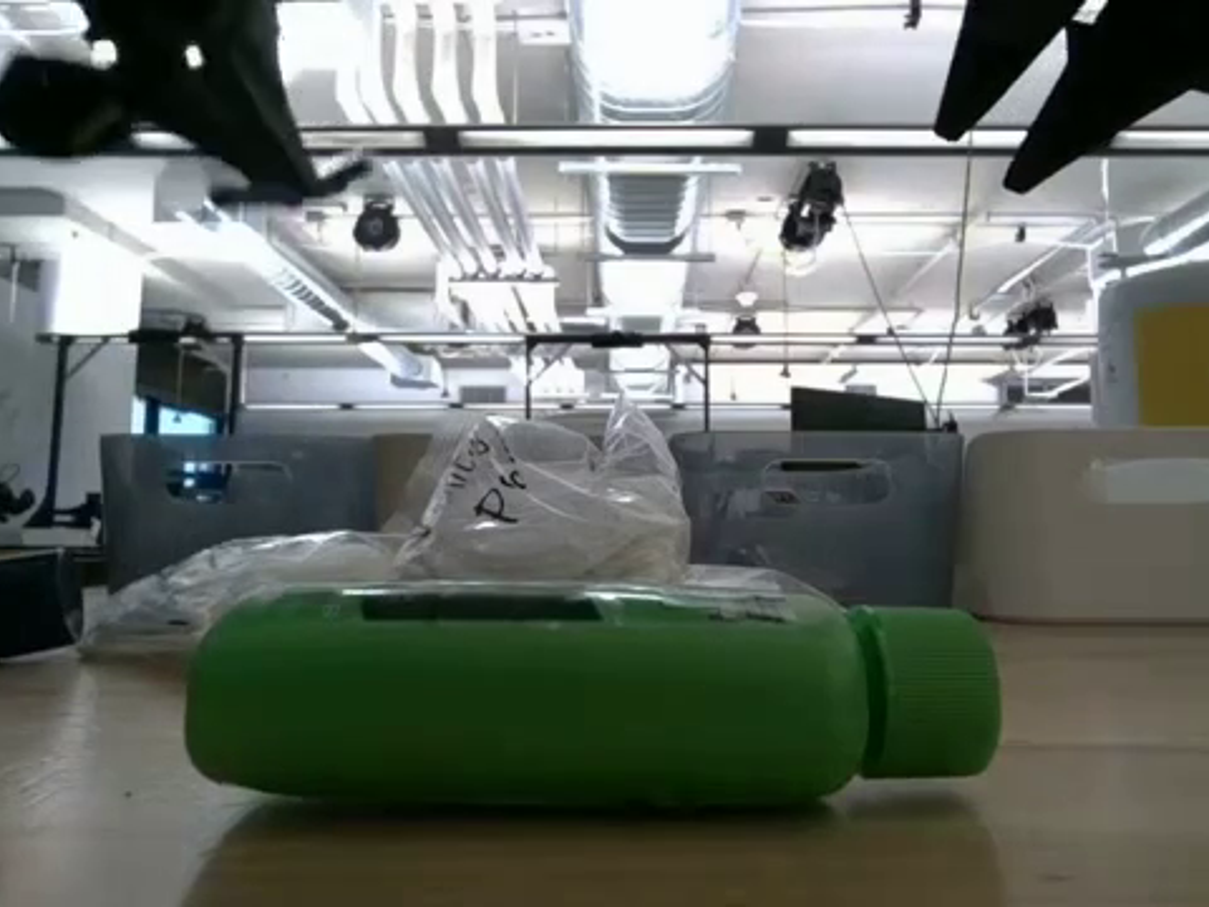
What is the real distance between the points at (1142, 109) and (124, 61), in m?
0.427
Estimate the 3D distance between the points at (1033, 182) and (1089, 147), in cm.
2.3
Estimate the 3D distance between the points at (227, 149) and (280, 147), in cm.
2.4
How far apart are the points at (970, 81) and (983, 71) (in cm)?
0.5
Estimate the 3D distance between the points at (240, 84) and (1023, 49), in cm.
32.0
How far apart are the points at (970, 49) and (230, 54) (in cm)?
30.3
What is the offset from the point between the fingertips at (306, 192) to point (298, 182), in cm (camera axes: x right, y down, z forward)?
0.0, -0.2, -0.9
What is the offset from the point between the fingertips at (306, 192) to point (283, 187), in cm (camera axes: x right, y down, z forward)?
-0.8, 0.0, -0.8
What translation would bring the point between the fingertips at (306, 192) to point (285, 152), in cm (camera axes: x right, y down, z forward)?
-0.2, -1.3, -2.0
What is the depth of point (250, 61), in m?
0.385
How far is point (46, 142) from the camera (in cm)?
37.4
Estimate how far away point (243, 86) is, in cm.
36.7
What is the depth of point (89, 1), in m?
0.351
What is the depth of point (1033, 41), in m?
0.280
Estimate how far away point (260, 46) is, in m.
0.387
